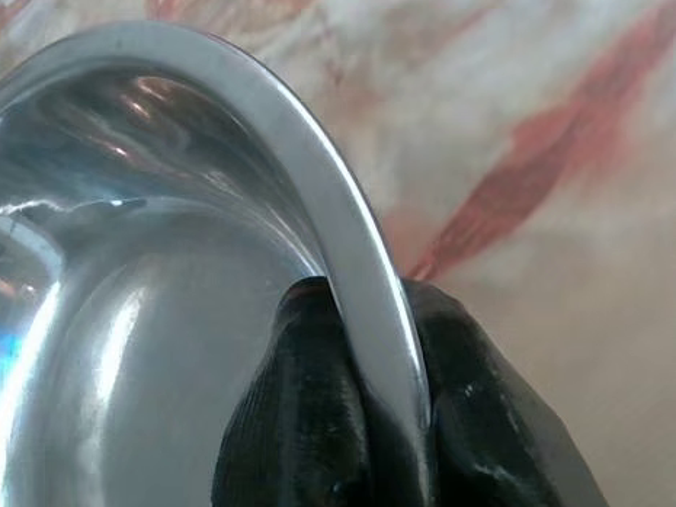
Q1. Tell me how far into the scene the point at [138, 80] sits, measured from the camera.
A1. That's 10.7 centimeters.

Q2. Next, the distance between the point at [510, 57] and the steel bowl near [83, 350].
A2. My estimate is 13.8 centimeters.

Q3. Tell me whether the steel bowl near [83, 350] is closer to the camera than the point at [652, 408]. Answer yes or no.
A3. no

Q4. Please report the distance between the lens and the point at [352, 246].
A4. Somewhere near 7.0 centimeters.

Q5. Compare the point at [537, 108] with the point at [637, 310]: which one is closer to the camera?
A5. The point at [637, 310], it seems.

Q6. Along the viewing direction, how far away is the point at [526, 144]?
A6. 14.0 centimeters, roughly.

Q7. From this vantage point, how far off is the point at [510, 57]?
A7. Depth: 15.4 centimeters.

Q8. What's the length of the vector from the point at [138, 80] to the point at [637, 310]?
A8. 10.2 centimeters or so.

